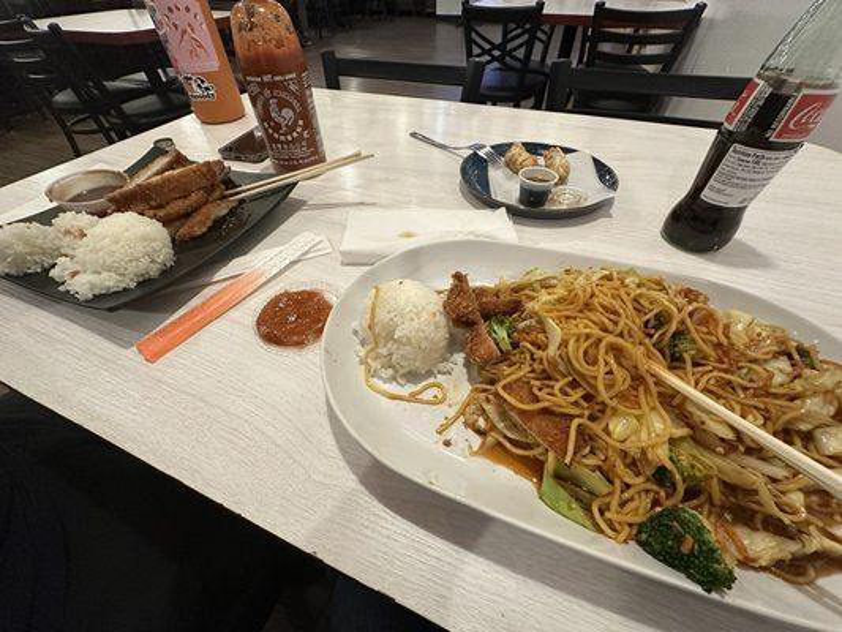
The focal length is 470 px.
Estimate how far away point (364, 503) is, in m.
0.277
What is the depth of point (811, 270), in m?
0.403
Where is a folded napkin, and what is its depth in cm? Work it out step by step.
Pixel: (417, 229)
Opposite edges: (343, 237), (511, 220)
Apparent size = sqrt((511 - 343)^2 + (237 - 220)^2) = 169 px
Physical size ≈ 15.8 cm
Distance from the camera = focal length * physical size / apparent size = 470 * 15.8 / 169 = 43.9 cm
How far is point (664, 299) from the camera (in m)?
0.335
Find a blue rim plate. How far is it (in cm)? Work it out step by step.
Pixel: (484, 191)
Opposite edges: (462, 176), (615, 190)
Apparent size = sqrt((615 - 462)^2 + (190 - 176)^2) = 154 px
Physical size ≈ 16.6 cm
Distance from the camera = focal length * physical size / apparent size = 470 * 16.6 / 154 = 50.7 cm
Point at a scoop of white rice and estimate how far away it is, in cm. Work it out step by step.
Pixel: (116, 256)
Opposite edges: (57, 280), (168, 234)
Apparent size = sqrt((168 - 57)^2 + (280 - 234)^2) = 120 px
Physical size ≈ 9.2 cm
Distance from the camera = focal length * physical size / apparent size = 470 * 9.2 / 120 = 36.0 cm
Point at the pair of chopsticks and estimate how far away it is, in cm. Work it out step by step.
Pixel: (294, 176)
Opposite edges: (223, 196), (372, 154)
Apparent size = sqrt((372 - 223)^2 + (196 - 154)^2) = 155 px
Physical size ≈ 15.2 cm
Distance from the camera = focal length * physical size / apparent size = 470 * 15.2 / 155 = 46.1 cm
